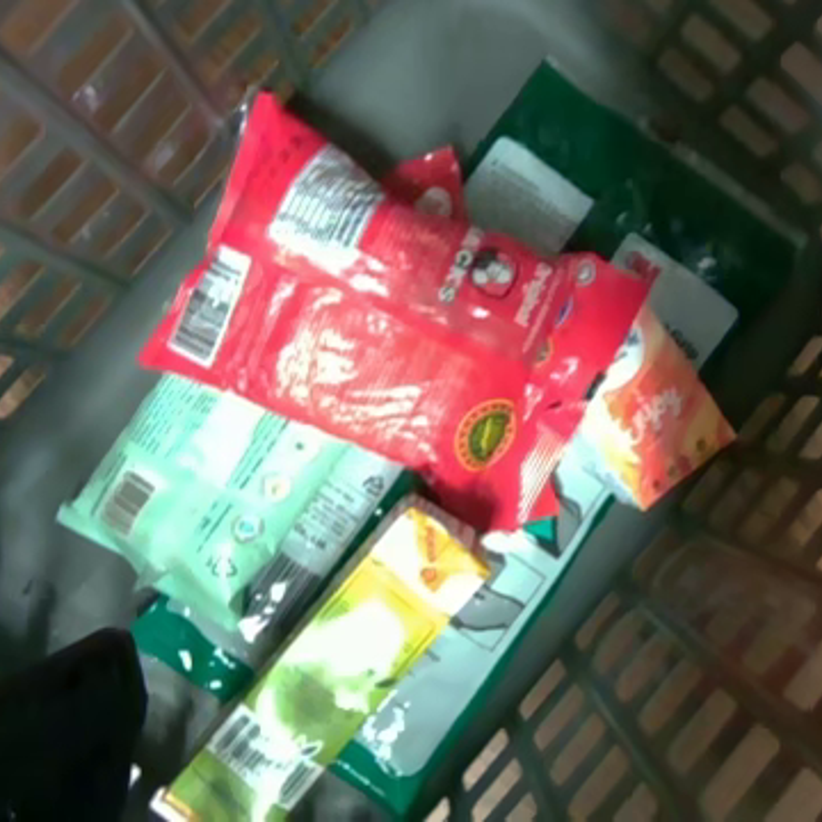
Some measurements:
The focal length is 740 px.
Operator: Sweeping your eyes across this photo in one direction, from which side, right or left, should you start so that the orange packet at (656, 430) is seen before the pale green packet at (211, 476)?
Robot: right
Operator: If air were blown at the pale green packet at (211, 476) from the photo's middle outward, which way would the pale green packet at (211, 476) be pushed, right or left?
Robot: left
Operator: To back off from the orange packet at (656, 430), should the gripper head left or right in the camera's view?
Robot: left
